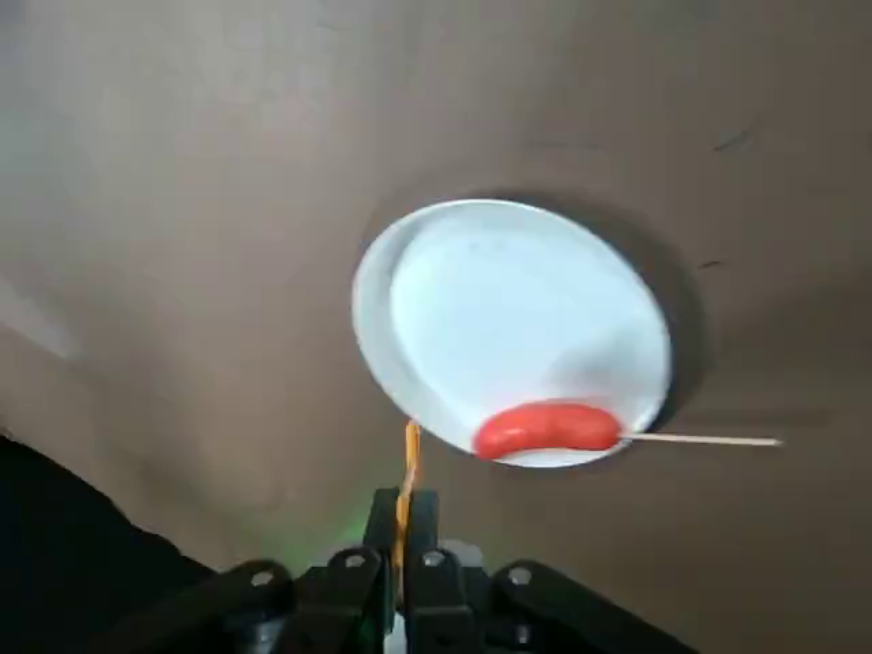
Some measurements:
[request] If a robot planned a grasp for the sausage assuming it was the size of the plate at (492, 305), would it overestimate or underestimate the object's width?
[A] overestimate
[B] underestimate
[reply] A
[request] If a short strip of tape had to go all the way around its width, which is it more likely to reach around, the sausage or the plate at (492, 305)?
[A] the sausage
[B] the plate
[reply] A
